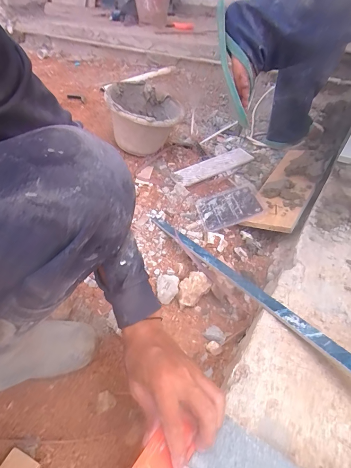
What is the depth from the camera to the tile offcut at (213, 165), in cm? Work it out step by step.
Opposite edges: (175, 181), (248, 153)
True size across the line of sight ≈ 26.6 cm
Apparent size = √((248 - 175)² + (181 - 153)²) = 78 px
Focal length ≈ 300 px
Depth = focal length · true size / apparent size = 300 · 26.6 / 78 = 102.3 cm
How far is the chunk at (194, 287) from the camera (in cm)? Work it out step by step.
Opposite edges: (205, 275), (178, 303)
True size across the line of sight ≈ 8.4 cm
Apparent size = √((205 - 178)² + (303 - 275)²) = 39 px
Depth = focal length · true size / apparent size = 300 · 8.4 / 39 = 64.6 cm
